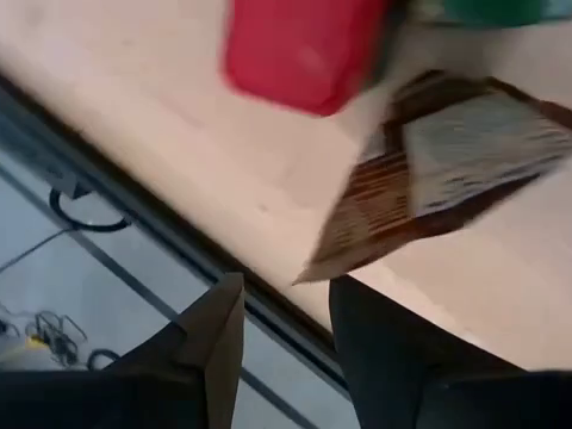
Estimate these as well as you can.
depth at the red box @ (303, 48) (cm) = 12
depth at the spot at (47, 38) (cm) = 25
depth at the spot at (312, 128) (cm) = 21
depth at the spot at (188, 218) (cm) = 26
